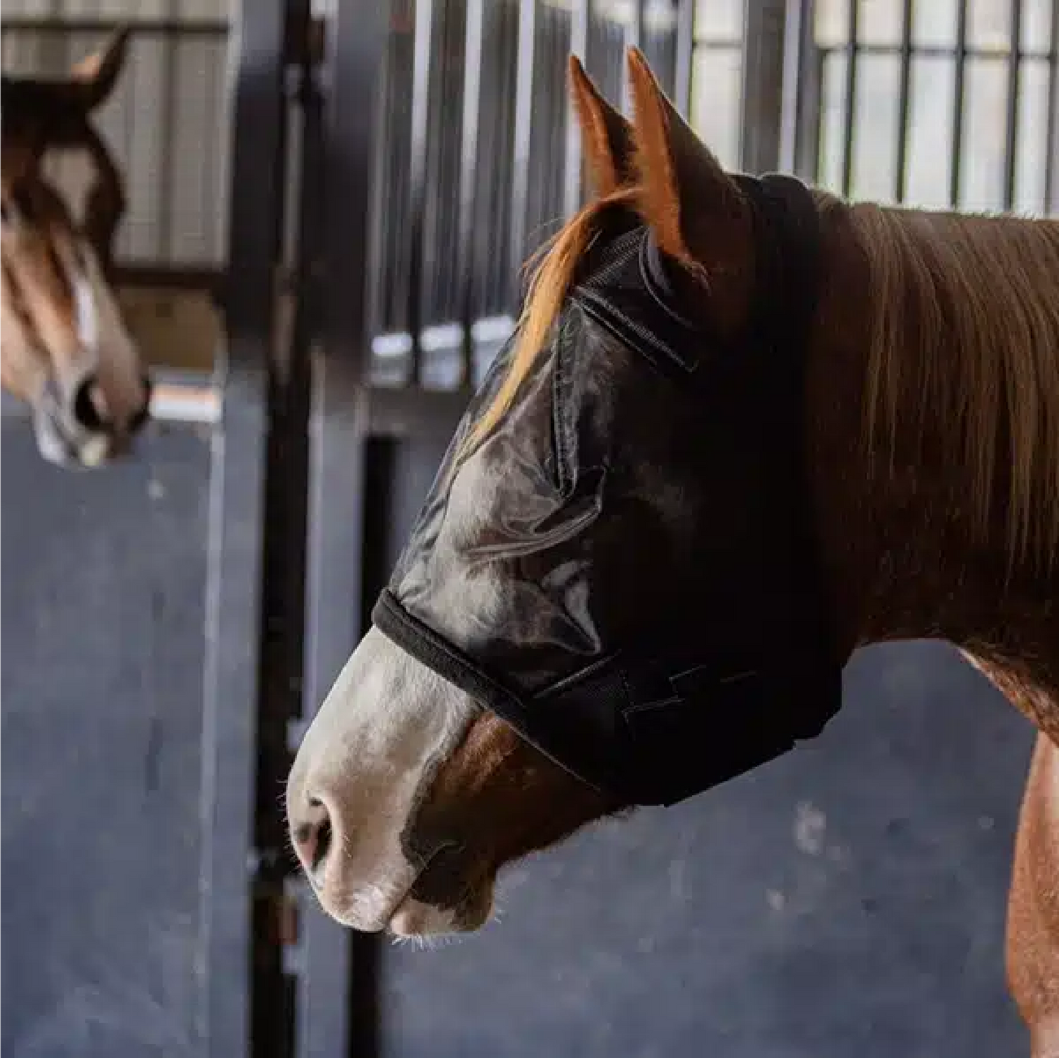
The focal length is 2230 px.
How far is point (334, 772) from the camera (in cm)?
150.6
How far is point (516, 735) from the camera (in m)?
1.516
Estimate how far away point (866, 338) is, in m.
1.476
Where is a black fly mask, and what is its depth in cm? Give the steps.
Pixel: (640, 529)
Edges: (589, 782), (742, 181)
Apparent size = √((742 − 589)² + (782 − 181)²) = 620 px
Actual size ≈ 41.0 cm
Depth = focal length × actual size / apparent size = 2230 × 41.0 / 620 = 147.5 cm
